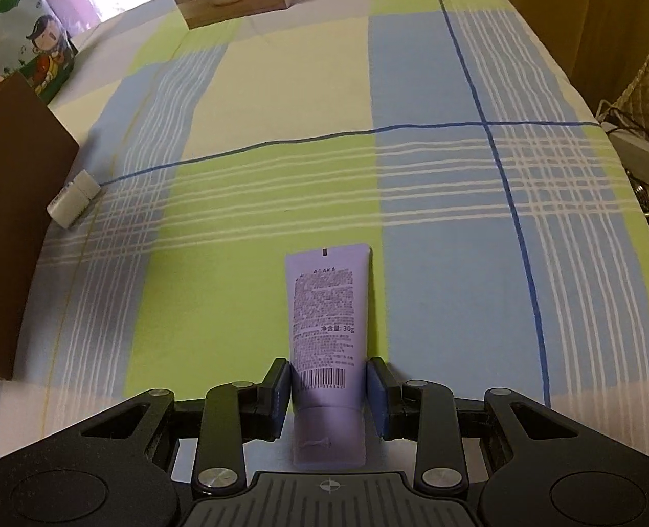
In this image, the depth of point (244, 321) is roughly 20 centimeters.
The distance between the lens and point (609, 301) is 16 centimeters.
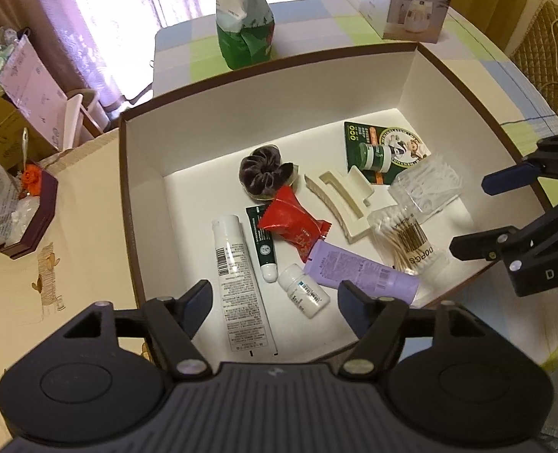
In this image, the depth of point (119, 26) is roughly 97 centimeters.
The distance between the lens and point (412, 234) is 25 centimeters.
